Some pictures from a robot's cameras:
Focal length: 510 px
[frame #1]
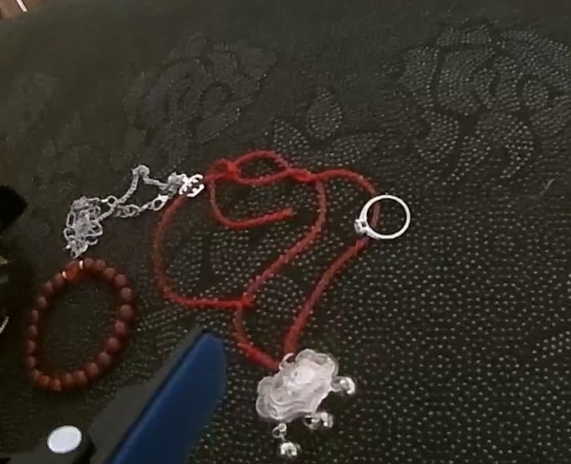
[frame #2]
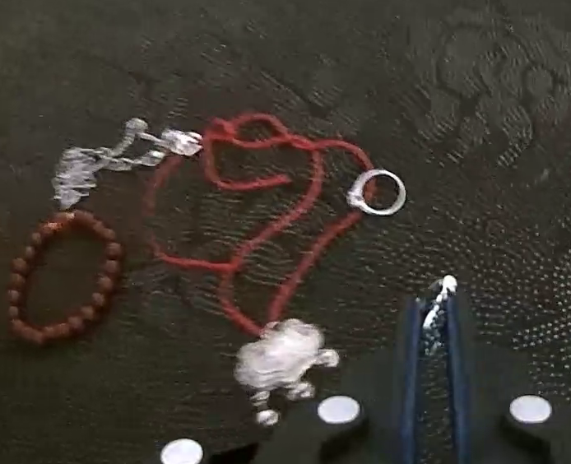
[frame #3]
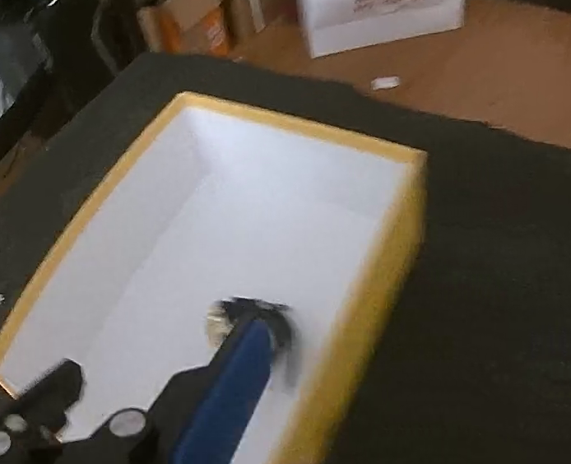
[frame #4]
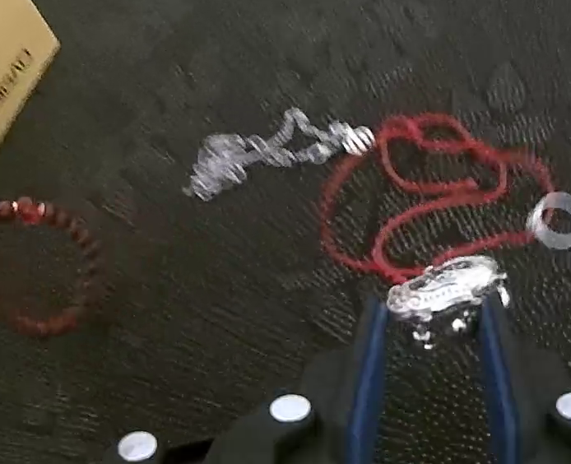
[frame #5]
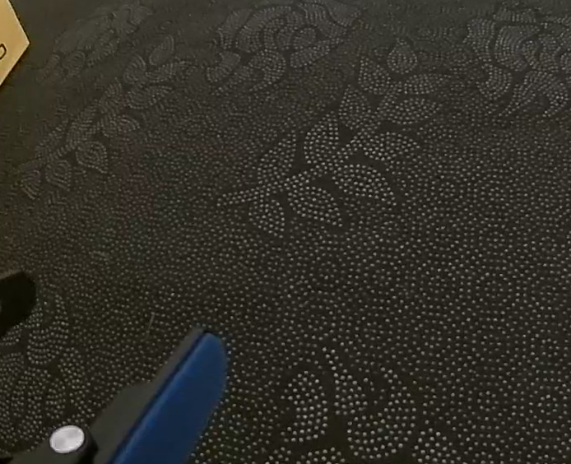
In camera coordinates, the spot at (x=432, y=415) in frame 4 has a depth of 15.7 centimeters.
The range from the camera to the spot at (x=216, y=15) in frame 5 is 33.8 centimeters.
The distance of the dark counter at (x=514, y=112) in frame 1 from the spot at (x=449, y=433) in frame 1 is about 14.4 centimeters.
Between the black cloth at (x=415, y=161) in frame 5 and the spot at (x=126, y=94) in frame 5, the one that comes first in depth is the black cloth at (x=415, y=161) in frame 5.
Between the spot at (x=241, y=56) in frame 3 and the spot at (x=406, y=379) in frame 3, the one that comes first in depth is the spot at (x=406, y=379) in frame 3.
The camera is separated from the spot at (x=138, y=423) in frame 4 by 19.2 centimeters.
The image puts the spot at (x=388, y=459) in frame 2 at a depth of 7.4 centimeters.
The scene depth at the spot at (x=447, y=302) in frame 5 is 19.6 centimeters.
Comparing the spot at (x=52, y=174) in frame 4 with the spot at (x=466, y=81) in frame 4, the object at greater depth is the spot at (x=52, y=174) in frame 4.
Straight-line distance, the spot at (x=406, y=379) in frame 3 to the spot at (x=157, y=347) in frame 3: 22.0 centimeters.
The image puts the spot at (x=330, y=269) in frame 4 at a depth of 19.3 centimeters.
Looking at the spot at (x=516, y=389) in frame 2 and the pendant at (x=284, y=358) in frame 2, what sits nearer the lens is the spot at (x=516, y=389) in frame 2.
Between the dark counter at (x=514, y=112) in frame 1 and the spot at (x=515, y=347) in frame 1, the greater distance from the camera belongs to the dark counter at (x=514, y=112) in frame 1.
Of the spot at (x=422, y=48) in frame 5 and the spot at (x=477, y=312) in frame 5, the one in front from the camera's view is the spot at (x=477, y=312) in frame 5.
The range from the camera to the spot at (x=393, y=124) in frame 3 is 54.2 centimeters.
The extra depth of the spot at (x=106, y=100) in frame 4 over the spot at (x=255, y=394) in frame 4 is 11.0 centimeters.
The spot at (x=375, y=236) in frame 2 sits 19.3 centimeters from the camera.
